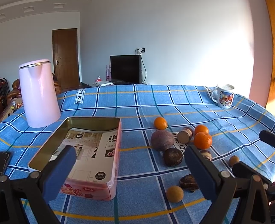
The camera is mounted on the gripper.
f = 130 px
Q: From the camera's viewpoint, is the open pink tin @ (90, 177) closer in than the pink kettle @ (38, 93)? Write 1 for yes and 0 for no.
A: 1
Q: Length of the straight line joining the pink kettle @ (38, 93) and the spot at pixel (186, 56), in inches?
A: distance from the pink kettle @ (38, 93) to the spot at pixel (186, 56) is roughly 57.1 inches
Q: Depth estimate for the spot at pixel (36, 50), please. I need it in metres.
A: The range from the camera to the spot at pixel (36, 50) is 2.789 metres.
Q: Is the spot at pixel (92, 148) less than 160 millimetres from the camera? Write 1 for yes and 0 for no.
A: 0
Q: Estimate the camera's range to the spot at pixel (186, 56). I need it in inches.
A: In this image, the depth of the spot at pixel (186, 56) is roughly 52.3 inches.
